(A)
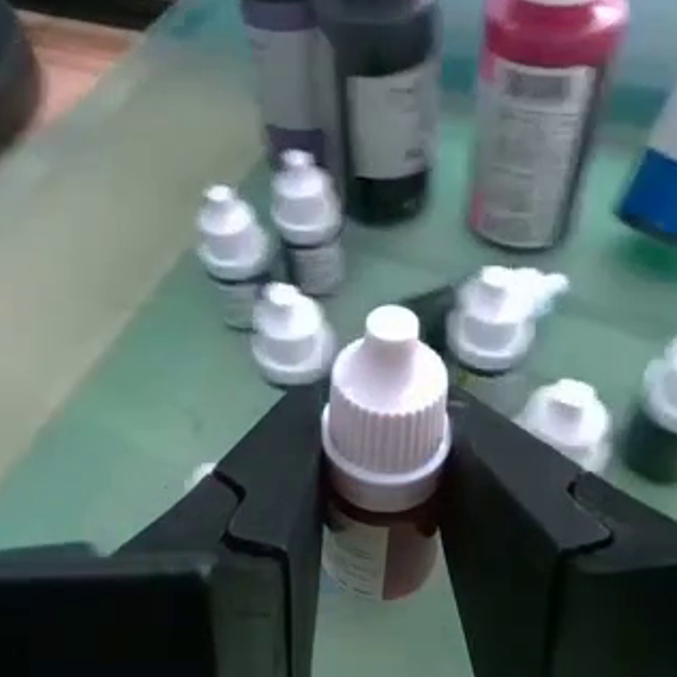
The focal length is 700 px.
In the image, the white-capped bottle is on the left.
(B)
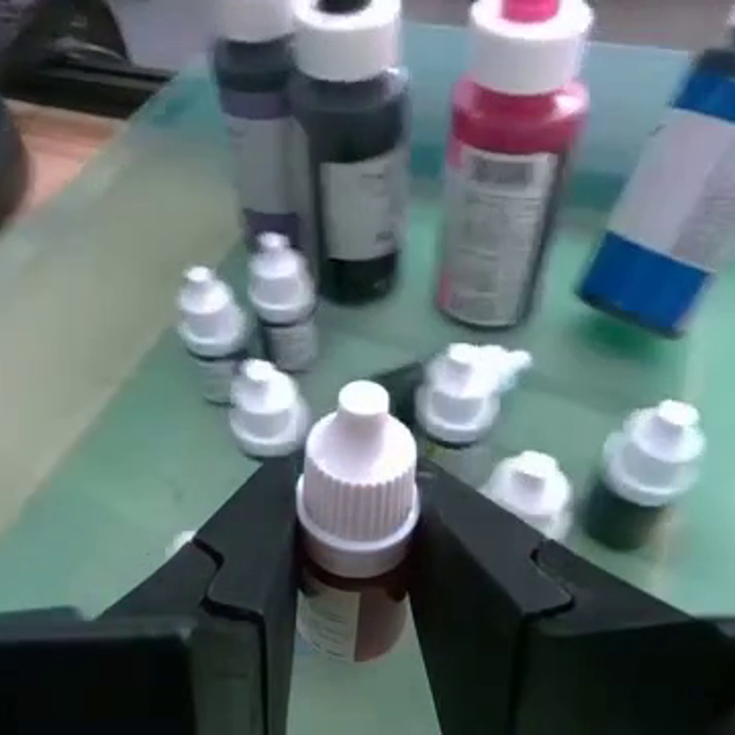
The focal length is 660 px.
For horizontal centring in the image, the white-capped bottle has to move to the right.
